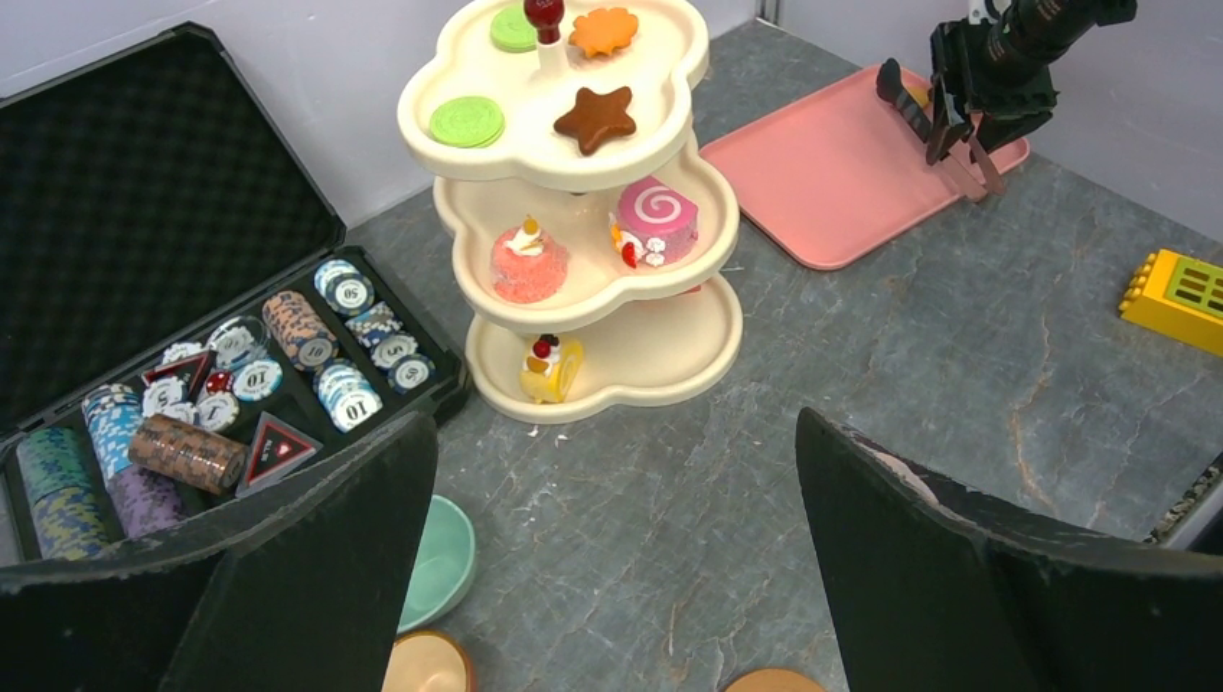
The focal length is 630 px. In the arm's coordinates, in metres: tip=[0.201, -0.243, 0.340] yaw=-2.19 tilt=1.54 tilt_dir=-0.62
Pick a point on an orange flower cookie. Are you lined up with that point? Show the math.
Orange flower cookie: at (605, 29)
Spot straight below the gripper: (661, 678)
Gap right in the picture ≈ -0.011 m
Gap up in the picture ≈ 0.326 m
Picture right, in the arm's axes = (cos(yaw), sin(yaw)) = (cos(-2.19), sin(-2.19)) = (-0.580, -0.814)
Picture up, in the arm's axes = (-sin(yaw), cos(yaw)) = (0.814, -0.580)
Move = gap right × picture right + gap up × picture up = -0.011 × (-0.580, -0.814) + 0.326 × (0.814, -0.580) = (0.272, -0.180) m
New position = tip + move = (0.201, -0.243) + (0.272, -0.180) = (0.473, -0.423) m
Length of the move = √(0.272² + (-0.180)²) = 0.326 m
Lined up (within 0.02 m)? 0.326 ≥ 0.02, so no
